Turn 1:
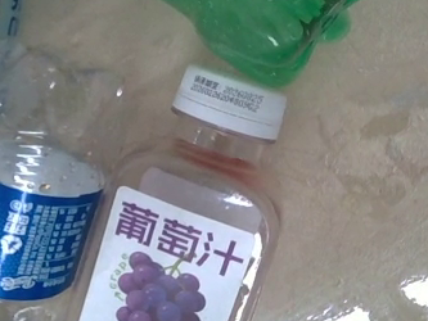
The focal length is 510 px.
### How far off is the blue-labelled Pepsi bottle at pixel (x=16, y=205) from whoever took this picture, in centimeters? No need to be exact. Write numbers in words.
Seventeen centimetres

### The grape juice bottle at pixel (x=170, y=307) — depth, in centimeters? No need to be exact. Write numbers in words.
Nineteen centimetres

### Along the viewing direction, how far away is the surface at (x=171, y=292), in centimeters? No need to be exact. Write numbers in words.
Nineteen centimetres

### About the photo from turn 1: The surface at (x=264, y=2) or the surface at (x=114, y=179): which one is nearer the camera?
The surface at (x=264, y=2)

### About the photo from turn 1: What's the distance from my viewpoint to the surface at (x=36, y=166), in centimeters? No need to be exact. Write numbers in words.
Seventeen centimetres

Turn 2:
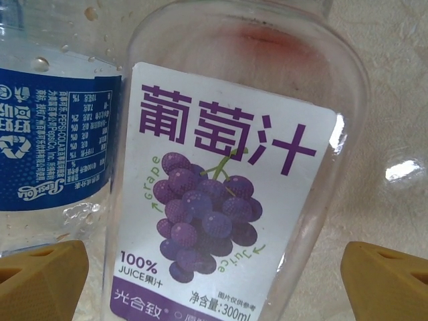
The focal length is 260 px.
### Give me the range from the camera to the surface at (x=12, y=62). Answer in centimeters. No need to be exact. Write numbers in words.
Six centimetres

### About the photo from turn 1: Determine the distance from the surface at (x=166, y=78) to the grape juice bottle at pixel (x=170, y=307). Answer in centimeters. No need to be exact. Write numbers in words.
Nine centimetres

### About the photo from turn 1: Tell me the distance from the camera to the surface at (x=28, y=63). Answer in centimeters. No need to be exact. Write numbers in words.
Sixteen centimetres

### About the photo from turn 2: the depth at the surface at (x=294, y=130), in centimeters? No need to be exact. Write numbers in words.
Six centimetres

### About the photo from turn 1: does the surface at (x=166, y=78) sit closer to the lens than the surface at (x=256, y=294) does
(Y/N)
N

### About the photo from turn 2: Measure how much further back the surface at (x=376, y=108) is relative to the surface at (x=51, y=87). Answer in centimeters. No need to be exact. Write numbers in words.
Three centimetres

